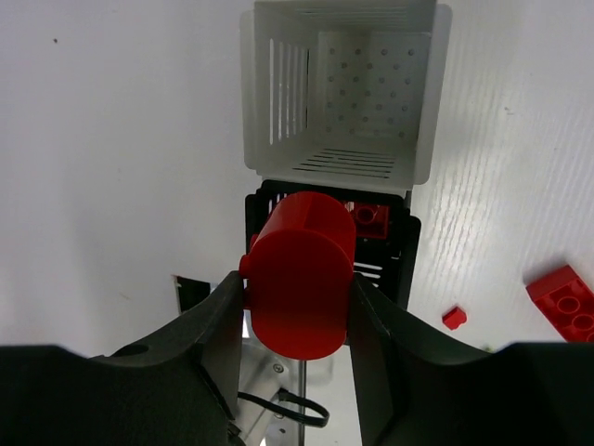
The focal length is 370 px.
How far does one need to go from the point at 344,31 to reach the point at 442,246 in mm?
164

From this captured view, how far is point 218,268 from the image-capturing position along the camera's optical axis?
1.088 feet

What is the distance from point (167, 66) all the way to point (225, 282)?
0.717 feet

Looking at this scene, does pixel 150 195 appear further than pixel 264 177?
Yes

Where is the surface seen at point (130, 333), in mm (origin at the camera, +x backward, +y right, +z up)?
(-400, -191, -116)

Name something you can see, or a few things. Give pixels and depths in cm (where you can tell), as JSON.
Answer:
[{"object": "red studded brick", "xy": [370, 216]}, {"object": "round red brick", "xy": [302, 273], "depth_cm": 13.2}]

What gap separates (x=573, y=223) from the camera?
238mm

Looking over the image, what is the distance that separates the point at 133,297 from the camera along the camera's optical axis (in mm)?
379

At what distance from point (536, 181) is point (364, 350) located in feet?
0.639

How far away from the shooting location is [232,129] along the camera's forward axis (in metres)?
0.281

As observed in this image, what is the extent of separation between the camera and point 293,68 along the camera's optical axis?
210 millimetres

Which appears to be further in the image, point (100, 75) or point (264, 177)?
point (100, 75)

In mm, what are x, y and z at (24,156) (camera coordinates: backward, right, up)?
(-355, -274, 70)

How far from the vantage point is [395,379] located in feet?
0.248

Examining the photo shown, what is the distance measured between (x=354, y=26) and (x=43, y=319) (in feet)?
1.553

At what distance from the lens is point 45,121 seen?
0.331 metres

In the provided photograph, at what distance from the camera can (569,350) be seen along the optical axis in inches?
1.34

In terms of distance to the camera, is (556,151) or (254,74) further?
(556,151)
